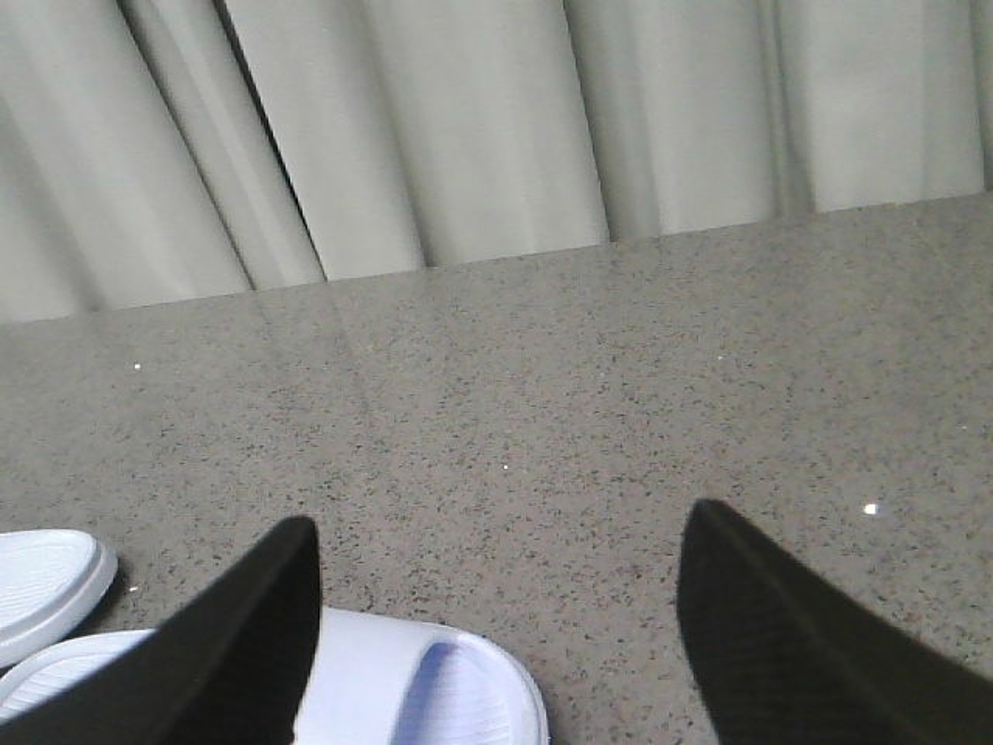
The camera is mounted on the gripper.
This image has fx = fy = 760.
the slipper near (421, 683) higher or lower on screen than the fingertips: Lower.
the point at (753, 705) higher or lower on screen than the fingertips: Lower.
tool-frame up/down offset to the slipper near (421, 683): 5.6 in down.
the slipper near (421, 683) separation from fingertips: 7.6 in.
